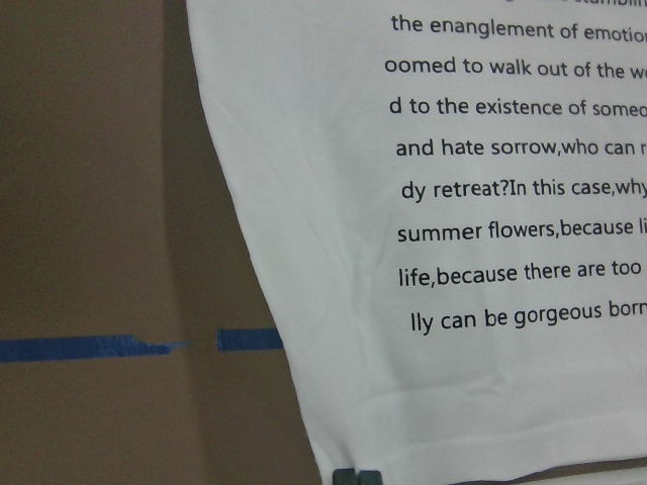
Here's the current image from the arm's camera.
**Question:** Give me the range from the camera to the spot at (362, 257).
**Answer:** 23.1 cm

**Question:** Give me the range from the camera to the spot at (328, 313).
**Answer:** 20.9 cm

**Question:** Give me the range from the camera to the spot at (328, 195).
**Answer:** 23.0 cm

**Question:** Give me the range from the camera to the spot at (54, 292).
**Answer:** 21.0 cm

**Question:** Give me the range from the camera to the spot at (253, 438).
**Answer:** 21.9 cm

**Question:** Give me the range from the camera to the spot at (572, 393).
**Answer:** 24.3 cm

